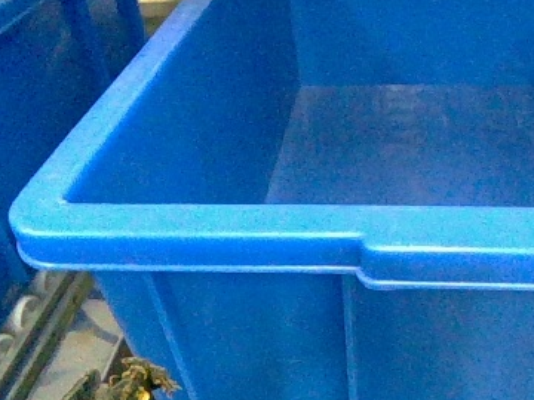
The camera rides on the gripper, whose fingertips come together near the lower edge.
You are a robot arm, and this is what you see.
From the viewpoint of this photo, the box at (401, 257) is 0.17m away.
